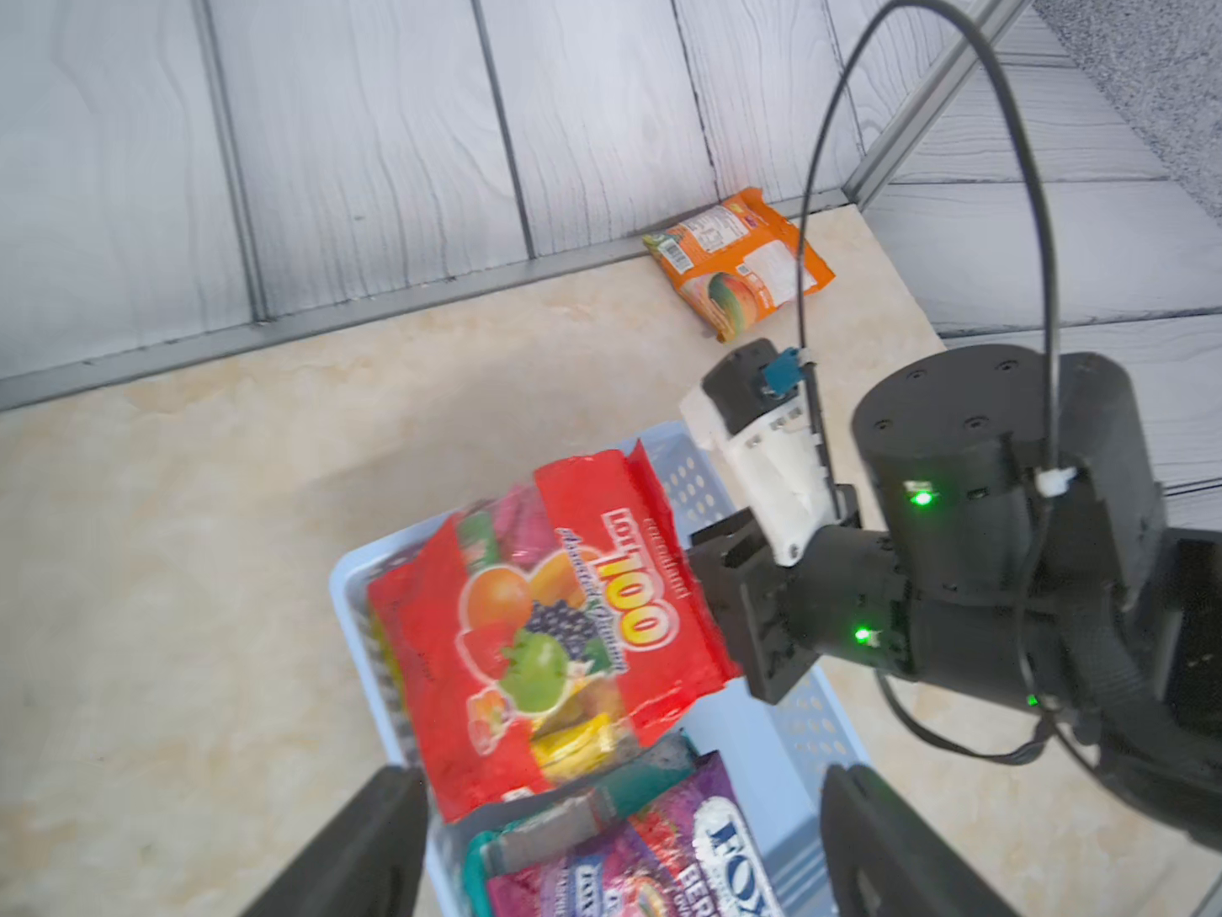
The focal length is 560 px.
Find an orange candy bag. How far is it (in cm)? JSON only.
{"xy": [725, 256], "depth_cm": 55.8}
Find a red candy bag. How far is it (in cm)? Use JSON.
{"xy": [551, 635], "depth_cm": 30.1}
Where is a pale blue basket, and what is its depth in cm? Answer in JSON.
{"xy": [782, 743], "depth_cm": 41.9}
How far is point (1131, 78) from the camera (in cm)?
48.2
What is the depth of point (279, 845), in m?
0.331
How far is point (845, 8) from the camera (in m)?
0.474
